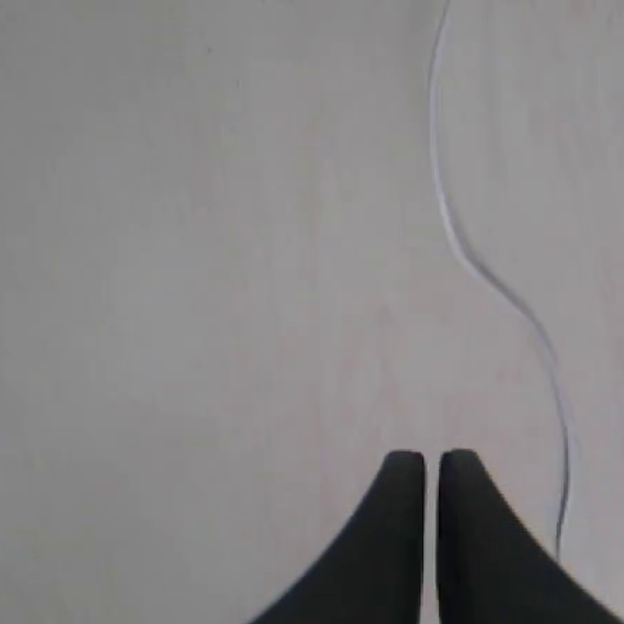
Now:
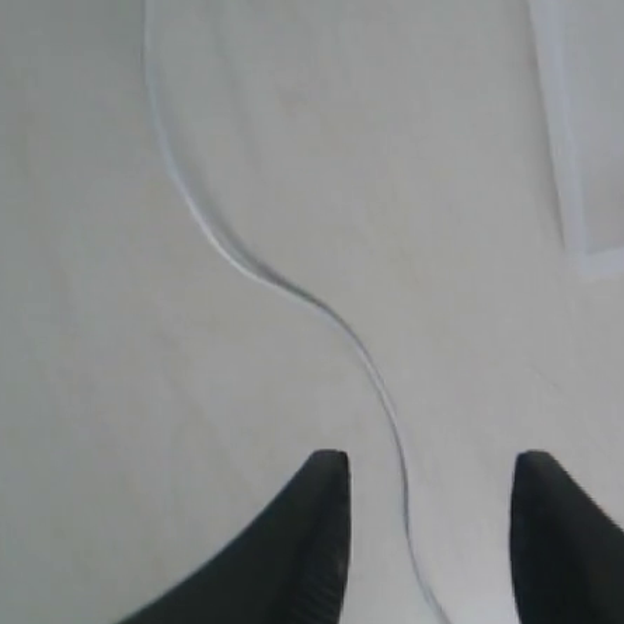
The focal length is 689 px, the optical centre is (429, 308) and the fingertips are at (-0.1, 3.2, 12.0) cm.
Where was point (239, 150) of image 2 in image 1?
[481, 156]
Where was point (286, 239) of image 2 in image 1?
[504, 240]
